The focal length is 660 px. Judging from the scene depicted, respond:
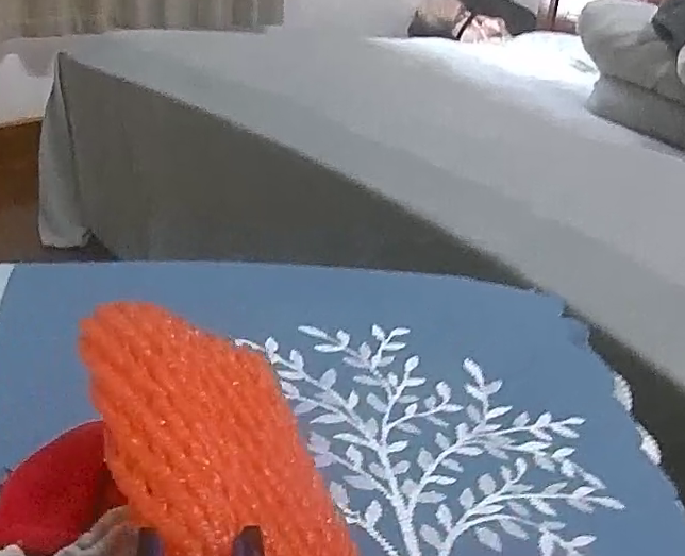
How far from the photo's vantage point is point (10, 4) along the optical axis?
63.95 inches

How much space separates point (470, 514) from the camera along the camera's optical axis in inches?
9.30

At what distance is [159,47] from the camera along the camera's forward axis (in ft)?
4.236

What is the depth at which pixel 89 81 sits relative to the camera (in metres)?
1.314

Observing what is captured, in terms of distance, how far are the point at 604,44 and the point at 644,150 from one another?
1.401 ft

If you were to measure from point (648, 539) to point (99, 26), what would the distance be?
2.013 m

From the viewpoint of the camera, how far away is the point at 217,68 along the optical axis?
114.0 cm

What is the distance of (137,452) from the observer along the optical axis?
5.20 inches

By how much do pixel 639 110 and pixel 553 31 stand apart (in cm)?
127.5

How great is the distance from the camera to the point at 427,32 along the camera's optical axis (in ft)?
8.998

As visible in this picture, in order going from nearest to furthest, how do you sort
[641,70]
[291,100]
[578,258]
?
[578,258] → [291,100] → [641,70]

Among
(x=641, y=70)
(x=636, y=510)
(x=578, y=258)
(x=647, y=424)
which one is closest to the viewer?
(x=636, y=510)

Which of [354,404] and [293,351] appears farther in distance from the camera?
[293,351]

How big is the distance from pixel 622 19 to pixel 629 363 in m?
1.242

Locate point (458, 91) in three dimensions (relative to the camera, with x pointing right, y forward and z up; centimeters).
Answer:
(25.0, 130.2, 38.4)

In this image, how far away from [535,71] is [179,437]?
2.021 m

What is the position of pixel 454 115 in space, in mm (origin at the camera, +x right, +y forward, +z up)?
(198, 1084, 278)

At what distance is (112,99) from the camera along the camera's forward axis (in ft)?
4.082

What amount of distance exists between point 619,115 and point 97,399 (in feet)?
5.404

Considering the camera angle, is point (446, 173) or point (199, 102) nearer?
point (446, 173)

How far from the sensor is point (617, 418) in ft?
1.021

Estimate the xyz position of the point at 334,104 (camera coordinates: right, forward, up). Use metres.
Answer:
(-0.005, 1.000, 0.271)

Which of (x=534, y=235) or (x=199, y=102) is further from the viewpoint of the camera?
(x=199, y=102)
